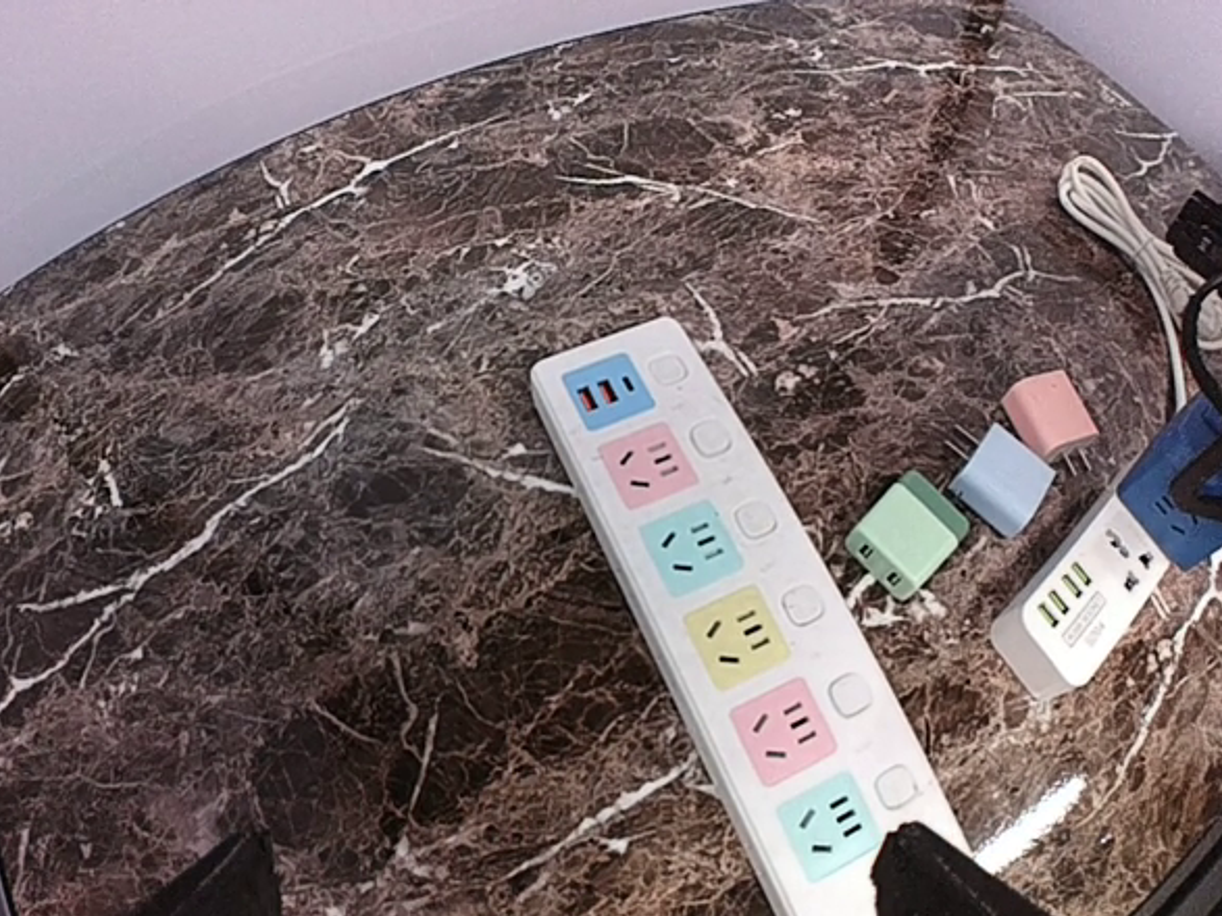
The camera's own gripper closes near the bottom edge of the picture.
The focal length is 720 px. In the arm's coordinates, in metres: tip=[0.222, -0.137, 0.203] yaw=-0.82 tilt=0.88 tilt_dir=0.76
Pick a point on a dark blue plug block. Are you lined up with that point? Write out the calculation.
Dark blue plug block: at (1185, 536)
Going straight down, the gripper lands at: (593, 848)
Offset right in the image ≈ 0.289 m
Offset up in the image ≈ 0.103 m
Image right, in the arm's axes = (cos(yaw), sin(yaw)) = (cos(-0.82), sin(-0.82)) = (0.682, -0.731)
Image up, in the arm's axes = (-sin(yaw), cos(yaw)) = (0.731, 0.682)
Move = offset right × image right + offset up × image up = 0.289 × (0.682, -0.731) + 0.103 × (0.731, 0.682) = (0.272, -0.141) m
Goal = tip + move = (0.222, -0.137) + (0.272, -0.141) = (0.494, -0.278) m
Length of the move = √(0.272² + (-0.141)²) = 0.306 m
Lined up (within 0.02 m)? 0.306 ≥ 0.02, so no
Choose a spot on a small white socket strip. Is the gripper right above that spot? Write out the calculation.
Small white socket strip: at (810, 750)
Going straight down, the gripper lands at: (593, 848)
Offset right in the image ≈ 0.084 m
Offset up in the image ≈ 0.033 m
Image right, in the arm's axes = (cos(yaw), sin(yaw)) = (cos(-0.82), sin(-0.82)) = (0.682, -0.731)
Image up, in the arm's axes = (-sin(yaw), cos(yaw)) = (0.731, 0.682)
Move = offset right × image right + offset up × image up = 0.084 × (0.682, -0.731) + 0.033 × (0.731, 0.682) = (0.081, -0.039) m
Goal = tip + move = (0.222, -0.137) + (0.081, -0.039) = (0.303, -0.176) m
Length of the move = √(0.081² + (-0.039)²) = 0.090 m
Lined up (within 0.02 m)? 0.090 ≥ 0.02, so no
